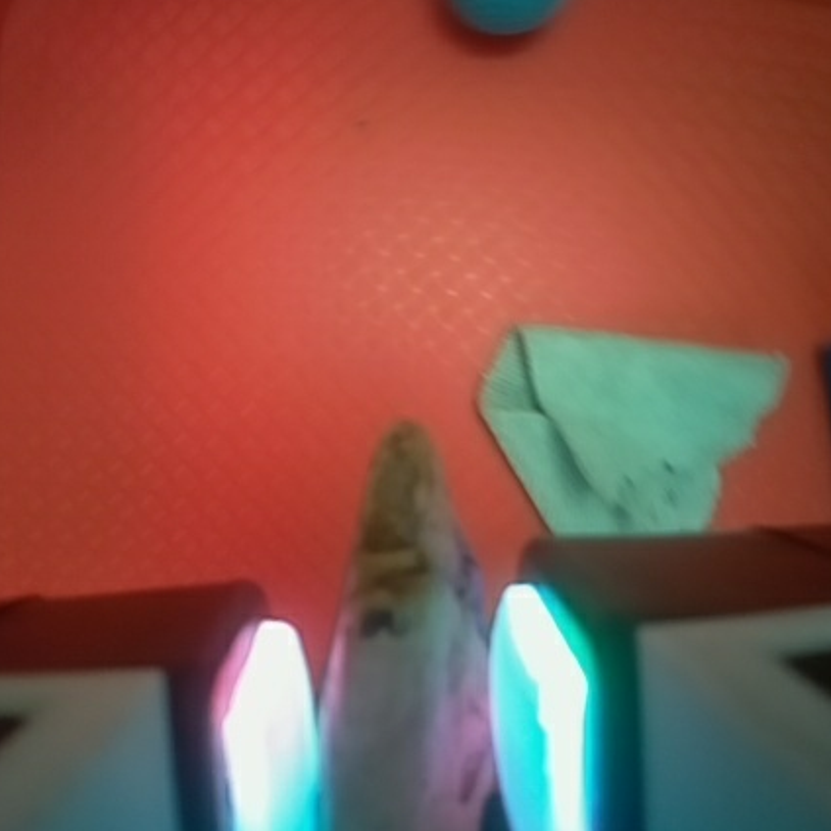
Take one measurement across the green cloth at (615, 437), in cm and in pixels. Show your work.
Real size ~ 8.5 cm
Endpoints: (487, 421), (736, 454)
Apparent size = sqrt((736 - 487)**2 + (454 - 421)**2) = 251 px
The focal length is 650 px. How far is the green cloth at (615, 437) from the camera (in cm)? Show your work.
Depth = focal length * real size / apparent size = 650 * 8.5 / 251 = 22.0 cm
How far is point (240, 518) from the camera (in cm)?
22.3
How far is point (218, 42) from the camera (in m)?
0.204
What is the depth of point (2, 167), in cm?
20.8
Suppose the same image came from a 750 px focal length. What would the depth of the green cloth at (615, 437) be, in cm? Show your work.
Depth = focal length * real size / apparent size = 750 * 8.5 / 251 = 25.4 cm
